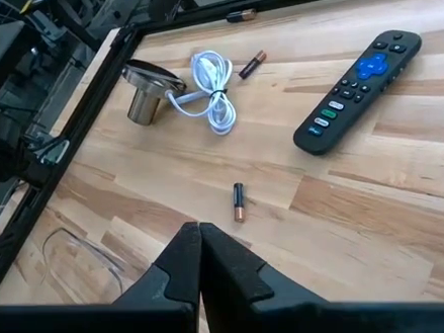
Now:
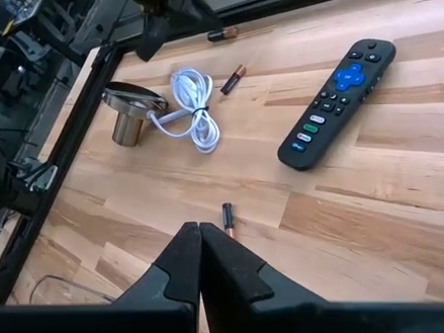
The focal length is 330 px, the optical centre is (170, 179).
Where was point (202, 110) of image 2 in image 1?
[220, 93]
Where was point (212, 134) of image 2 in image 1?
[229, 116]
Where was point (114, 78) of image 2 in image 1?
[133, 57]
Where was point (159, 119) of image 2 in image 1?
[176, 99]
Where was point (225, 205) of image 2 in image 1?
[236, 186]
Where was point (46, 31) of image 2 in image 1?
[63, 13]
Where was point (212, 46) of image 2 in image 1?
[234, 32]
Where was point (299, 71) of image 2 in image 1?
[321, 60]
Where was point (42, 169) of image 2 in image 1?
[54, 143]
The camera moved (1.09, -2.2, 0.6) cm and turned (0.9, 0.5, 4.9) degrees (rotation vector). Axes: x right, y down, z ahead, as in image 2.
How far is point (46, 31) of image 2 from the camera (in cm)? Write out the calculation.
Match in image 1: (63, 13)
Lens distortion: small
Corrected for the turn = (63, 13) rotated by (-0.9, -0.5, -4.9) degrees = (47, 29)
Disparity in y = 29 − 31 = -2 px, too small to triangulate
Depth ≈ 218.4 cm
